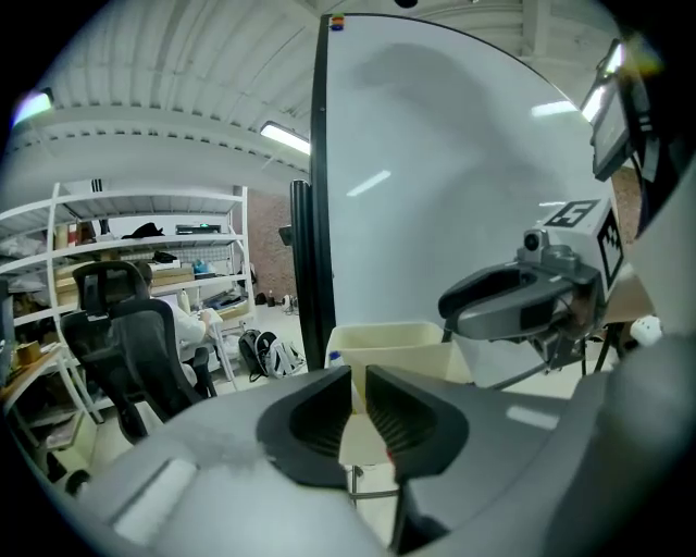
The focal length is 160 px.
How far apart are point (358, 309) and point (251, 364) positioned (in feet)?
5.762

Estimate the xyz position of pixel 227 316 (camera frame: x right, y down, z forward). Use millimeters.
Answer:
(-1219, 336, 1362)

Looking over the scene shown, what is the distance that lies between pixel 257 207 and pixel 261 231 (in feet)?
2.194

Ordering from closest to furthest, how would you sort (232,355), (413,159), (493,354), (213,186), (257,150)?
1. (413,159)
2. (493,354)
3. (232,355)
4. (257,150)
5. (213,186)

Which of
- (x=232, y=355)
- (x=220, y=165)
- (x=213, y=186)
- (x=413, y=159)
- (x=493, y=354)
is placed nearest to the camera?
(x=413, y=159)

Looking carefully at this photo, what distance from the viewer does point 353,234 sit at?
0.545ft

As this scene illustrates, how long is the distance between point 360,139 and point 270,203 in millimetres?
4507

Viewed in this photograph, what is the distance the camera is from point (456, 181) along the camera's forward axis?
0.158 metres

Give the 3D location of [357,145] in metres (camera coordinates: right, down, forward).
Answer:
(0.005, -0.152, 0.152)

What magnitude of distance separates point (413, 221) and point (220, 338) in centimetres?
143.2

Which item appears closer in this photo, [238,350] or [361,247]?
[361,247]

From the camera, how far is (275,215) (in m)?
3.731

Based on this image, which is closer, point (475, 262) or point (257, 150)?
point (475, 262)

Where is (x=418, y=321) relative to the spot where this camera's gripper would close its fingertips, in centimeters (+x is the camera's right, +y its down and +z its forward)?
(6.8, -0.7, 7.1)

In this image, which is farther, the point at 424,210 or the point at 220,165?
the point at 220,165

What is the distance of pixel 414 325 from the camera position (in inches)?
7.05

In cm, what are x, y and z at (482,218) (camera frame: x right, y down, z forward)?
(16.1, -7.9, 16.5)

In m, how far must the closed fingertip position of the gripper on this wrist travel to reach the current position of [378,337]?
0.074

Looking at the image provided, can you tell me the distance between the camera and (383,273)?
17.2 centimetres

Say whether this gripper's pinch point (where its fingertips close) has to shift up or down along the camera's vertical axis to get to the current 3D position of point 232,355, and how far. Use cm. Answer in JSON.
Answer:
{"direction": "down", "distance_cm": 67.8}

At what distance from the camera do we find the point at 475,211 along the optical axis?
164 millimetres

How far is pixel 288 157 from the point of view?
2.161m

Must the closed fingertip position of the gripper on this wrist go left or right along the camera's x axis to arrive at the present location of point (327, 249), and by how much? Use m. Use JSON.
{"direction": "left", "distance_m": 0.033}

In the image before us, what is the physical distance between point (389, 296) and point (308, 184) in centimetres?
15.0

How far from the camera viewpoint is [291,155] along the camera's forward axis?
2.121 metres

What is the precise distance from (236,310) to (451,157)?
1902 mm

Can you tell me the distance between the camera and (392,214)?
0.538 ft
